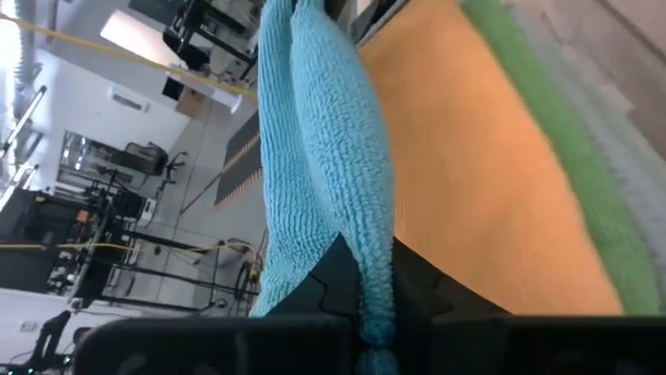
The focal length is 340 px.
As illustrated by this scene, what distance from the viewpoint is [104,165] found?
15.781 feet

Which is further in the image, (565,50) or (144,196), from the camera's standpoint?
(144,196)

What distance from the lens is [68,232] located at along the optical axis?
2130 millimetres

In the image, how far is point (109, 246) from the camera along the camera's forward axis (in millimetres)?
2268

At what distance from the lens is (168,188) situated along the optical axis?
577.1 centimetres

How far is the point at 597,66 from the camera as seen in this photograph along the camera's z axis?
22.4 centimetres

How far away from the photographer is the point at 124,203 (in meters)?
4.688

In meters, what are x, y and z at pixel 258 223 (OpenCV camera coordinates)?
(-0.580, 0.248, 2.534)

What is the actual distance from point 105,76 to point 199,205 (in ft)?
7.544

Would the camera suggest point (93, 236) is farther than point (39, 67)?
No

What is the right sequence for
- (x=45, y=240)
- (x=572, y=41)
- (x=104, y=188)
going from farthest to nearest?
1. (x=104, y=188)
2. (x=45, y=240)
3. (x=572, y=41)

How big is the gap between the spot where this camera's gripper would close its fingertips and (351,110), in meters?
0.046

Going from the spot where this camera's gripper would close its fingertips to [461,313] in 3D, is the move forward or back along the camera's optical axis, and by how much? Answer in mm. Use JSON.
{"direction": "back", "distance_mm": 51}

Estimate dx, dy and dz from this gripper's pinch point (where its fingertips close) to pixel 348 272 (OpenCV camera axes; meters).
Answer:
(-0.007, -0.001, -0.034)

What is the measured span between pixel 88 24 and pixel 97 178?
203.5 centimetres

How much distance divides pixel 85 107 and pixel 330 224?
5699 mm

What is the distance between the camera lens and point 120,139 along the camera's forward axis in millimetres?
4861

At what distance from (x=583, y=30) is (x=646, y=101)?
7.7 cm

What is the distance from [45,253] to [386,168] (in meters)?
2.672

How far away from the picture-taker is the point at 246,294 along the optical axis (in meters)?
2.330

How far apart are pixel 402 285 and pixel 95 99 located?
568.4 cm

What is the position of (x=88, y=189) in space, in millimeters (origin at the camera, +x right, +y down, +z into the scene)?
(-3508, -19, 4738)

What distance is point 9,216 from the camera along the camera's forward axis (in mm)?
1985

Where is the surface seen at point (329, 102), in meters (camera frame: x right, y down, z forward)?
(-0.002, -0.031, 0.119)

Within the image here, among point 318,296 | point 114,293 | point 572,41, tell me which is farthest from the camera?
point 114,293

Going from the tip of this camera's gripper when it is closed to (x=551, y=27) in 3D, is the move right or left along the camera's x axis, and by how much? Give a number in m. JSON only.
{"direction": "right", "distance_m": 0.158}

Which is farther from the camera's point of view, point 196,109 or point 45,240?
point 196,109
